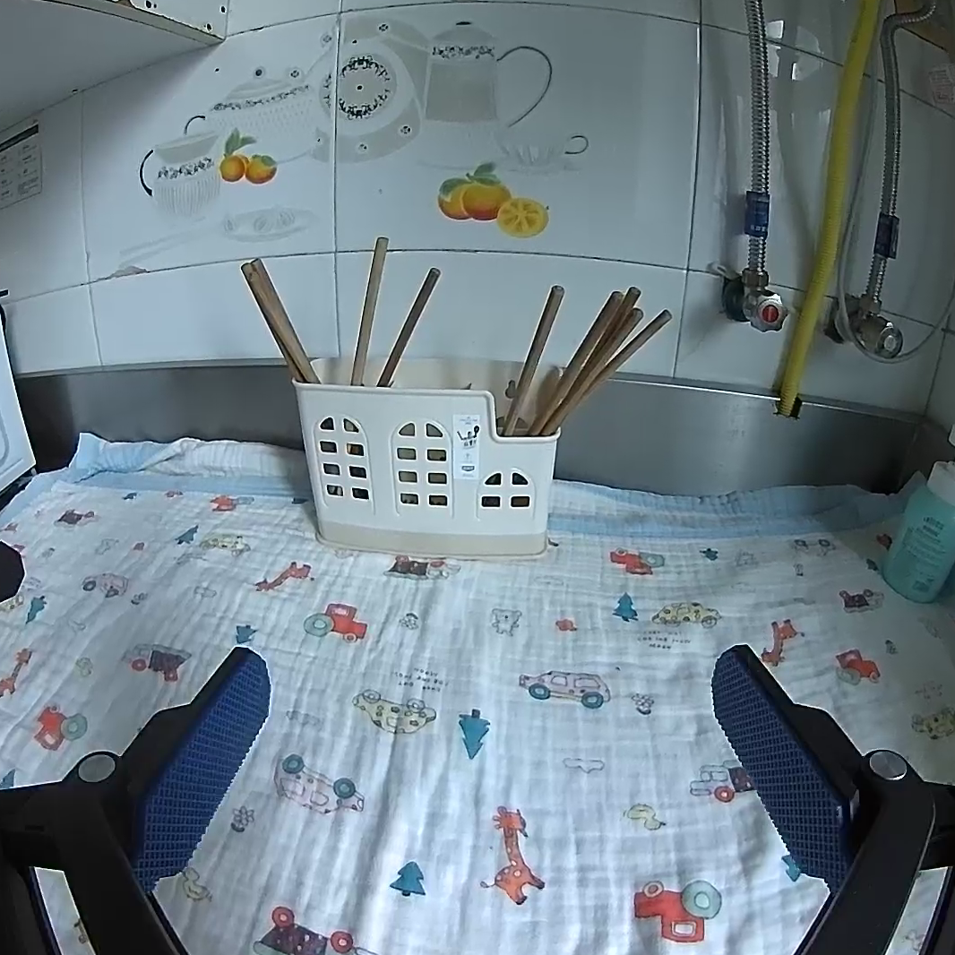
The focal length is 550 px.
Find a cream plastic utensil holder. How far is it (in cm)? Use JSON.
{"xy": [400, 472], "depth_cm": 40.3}
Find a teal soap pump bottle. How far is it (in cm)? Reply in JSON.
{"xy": [924, 553], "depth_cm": 36.9}
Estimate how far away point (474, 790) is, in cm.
26.0
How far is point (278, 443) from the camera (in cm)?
54.9
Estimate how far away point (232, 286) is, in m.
0.49
